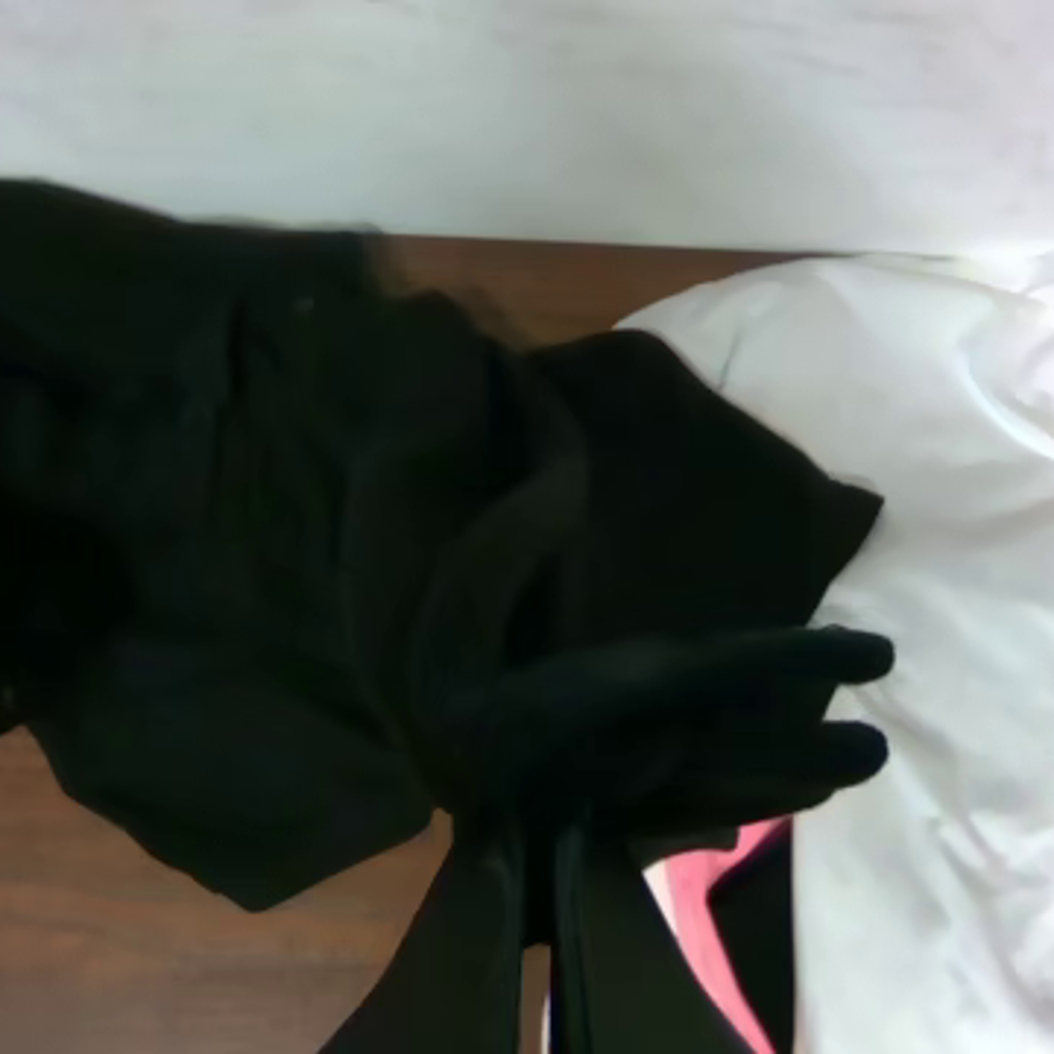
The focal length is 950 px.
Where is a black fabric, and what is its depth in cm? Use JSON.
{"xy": [753, 894], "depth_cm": 36.3}
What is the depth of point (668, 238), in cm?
50.7
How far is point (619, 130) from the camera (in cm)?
43.3
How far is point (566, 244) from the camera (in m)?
0.508
